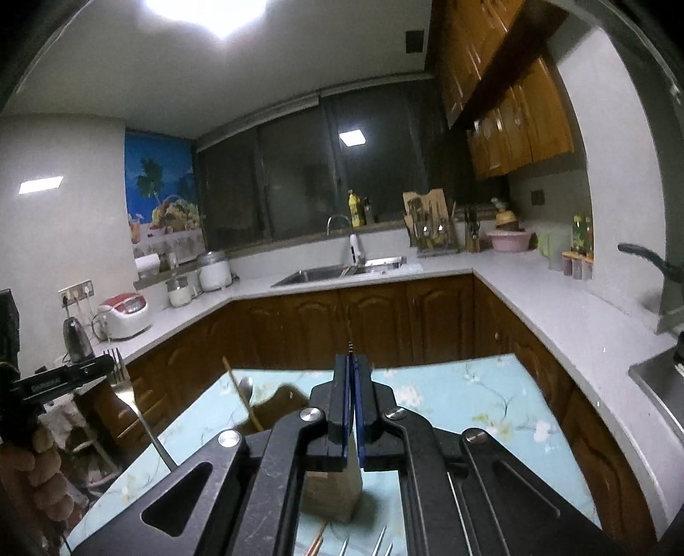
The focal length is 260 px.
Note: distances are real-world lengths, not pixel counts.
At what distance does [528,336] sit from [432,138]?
1.68 metres

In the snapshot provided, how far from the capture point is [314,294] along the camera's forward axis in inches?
56.66

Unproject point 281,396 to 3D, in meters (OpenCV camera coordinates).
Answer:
(-0.079, 0.123, 0.295)

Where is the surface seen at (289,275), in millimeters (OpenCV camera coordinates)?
(-422, -132, 1900)

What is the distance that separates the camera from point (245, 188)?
2.10 meters

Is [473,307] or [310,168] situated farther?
[310,168]

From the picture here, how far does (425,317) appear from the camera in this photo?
1350 mm

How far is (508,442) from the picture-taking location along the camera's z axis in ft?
1.00

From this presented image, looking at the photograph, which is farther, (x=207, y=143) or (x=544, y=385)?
(x=207, y=143)

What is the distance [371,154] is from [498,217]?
1043mm

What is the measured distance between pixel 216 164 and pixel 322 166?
1.08 m

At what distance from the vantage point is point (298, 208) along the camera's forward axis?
2.06m

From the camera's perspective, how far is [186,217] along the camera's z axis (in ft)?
6.47

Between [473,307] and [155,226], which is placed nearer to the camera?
[473,307]

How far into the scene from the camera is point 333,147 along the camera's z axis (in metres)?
1.86

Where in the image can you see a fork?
[128,398]

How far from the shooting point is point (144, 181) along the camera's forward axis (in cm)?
146.4

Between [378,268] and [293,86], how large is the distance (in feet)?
5.13
